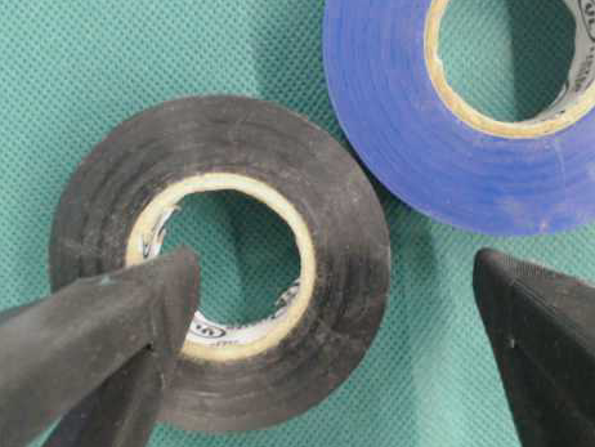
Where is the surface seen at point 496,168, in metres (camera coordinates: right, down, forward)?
(0.039, -0.011, 0.158)

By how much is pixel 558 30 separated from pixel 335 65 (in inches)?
1.95

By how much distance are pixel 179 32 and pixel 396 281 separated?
0.07 m

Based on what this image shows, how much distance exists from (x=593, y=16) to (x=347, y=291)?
0.07 meters

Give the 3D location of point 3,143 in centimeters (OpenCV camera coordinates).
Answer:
(-6.3, -1.7, 17.6)

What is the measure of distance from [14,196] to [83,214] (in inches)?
1.27

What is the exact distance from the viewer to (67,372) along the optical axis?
0.11m

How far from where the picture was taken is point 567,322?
11.7 cm

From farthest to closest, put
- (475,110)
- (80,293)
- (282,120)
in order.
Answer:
(475,110), (282,120), (80,293)

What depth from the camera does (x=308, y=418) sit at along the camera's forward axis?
0.18 m

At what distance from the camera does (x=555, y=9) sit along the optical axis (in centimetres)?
16.9

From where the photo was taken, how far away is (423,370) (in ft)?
0.59

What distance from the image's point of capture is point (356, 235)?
0.514 feet

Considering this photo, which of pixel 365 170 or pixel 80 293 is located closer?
pixel 80 293

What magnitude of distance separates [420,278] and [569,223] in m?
0.04

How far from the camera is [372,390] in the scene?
181 millimetres

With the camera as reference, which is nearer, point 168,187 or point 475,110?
point 168,187

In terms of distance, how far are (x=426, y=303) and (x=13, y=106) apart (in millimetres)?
98

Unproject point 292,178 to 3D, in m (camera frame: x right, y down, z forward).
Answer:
(-0.001, -0.008, 0.153)

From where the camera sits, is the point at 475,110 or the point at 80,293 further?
the point at 475,110

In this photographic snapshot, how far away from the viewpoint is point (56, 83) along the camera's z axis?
175 mm

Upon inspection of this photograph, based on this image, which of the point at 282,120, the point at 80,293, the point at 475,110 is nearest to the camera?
the point at 80,293

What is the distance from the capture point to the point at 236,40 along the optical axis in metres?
0.17
